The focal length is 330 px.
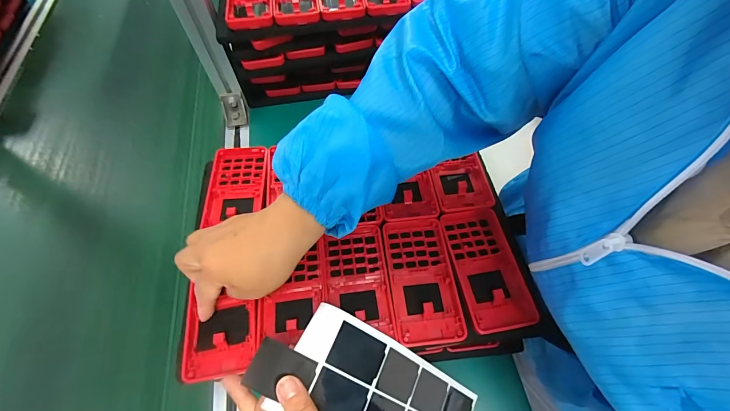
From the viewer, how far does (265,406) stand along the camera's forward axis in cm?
23.2

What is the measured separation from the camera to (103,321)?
57.4 centimetres

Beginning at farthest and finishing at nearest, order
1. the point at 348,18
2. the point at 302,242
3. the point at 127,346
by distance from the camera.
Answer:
the point at 127,346, the point at 348,18, the point at 302,242

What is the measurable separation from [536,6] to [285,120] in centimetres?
45.6

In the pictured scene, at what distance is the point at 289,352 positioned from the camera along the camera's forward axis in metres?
0.248

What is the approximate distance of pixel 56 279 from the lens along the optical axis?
21.42 inches

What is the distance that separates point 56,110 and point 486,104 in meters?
0.765

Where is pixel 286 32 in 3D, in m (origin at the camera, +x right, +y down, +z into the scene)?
(-0.108, -0.237, 0.452)

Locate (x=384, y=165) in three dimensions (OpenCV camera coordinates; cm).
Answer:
(1.5, -3.1, 25.3)

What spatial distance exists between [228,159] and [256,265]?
0.633 feet

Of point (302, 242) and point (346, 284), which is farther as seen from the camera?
point (346, 284)

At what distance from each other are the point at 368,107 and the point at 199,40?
0.354 meters

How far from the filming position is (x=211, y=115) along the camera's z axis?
575 mm

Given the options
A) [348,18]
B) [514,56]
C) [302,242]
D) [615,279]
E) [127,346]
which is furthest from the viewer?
[127,346]

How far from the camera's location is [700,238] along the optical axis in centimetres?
16.6

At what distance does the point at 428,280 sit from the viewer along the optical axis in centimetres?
33.1

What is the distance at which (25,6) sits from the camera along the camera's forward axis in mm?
774

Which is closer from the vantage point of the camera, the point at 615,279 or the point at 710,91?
the point at 710,91

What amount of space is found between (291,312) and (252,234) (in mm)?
99

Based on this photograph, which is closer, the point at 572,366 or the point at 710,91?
the point at 710,91

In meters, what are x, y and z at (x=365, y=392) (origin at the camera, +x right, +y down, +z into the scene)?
(0.000, 0.149, 0.262)

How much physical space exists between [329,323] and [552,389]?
258 millimetres

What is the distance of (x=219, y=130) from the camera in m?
0.586
